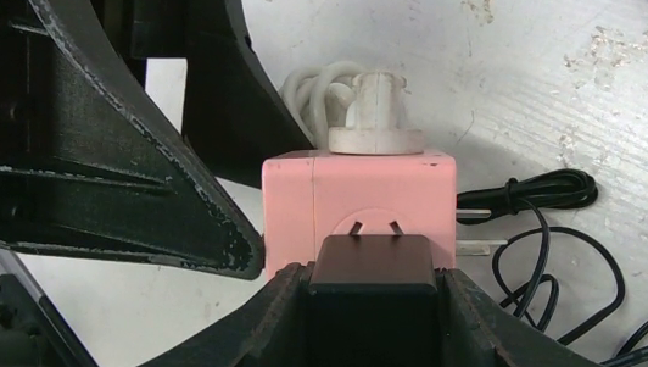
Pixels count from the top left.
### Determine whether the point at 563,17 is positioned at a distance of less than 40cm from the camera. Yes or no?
yes

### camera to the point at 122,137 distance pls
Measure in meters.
~0.159m

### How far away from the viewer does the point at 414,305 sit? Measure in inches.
~4.5in

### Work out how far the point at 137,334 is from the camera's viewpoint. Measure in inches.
~16.2in

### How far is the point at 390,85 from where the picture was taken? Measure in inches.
~6.7in

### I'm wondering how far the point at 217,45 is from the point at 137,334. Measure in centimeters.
~26.0cm

